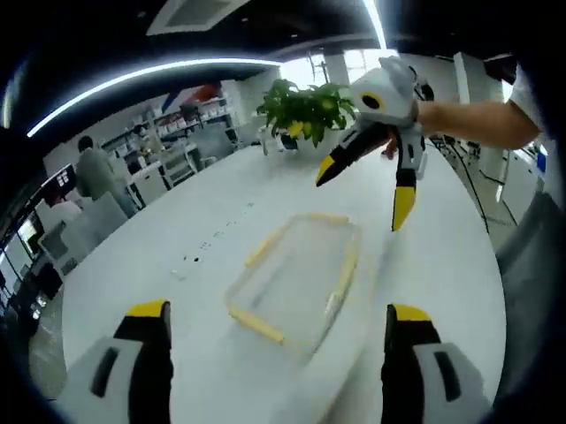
(1) Which one is more in the foreground, the spot at column 182, row 175 or the spot at column 270, row 60?
A: the spot at column 270, row 60
B: the spot at column 182, row 175
Solution: B
(2) Distance of the spot at column 409, row 94 from the lens?
A: 0.4 ft
B: 0.7 ft
C: 1.0 ft
Solution: A
(3) i need the depth for the spot at column 286, row 377
A: 0.9 ft
B: 1.6 ft
C: 0.5 ft
Solution: C
